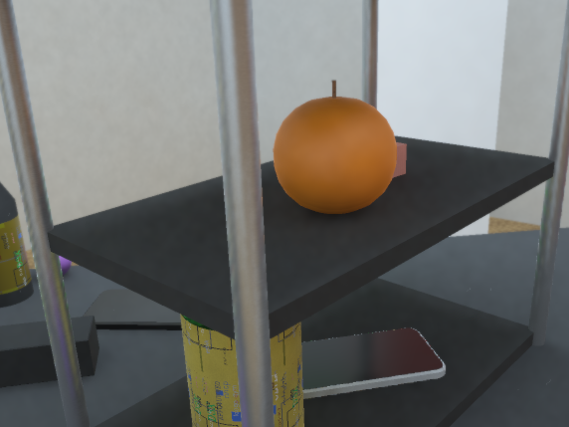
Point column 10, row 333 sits 21 in from the camera.
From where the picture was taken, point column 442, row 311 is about 23 in away.
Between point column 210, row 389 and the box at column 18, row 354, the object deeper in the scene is the box at column 18, row 354.
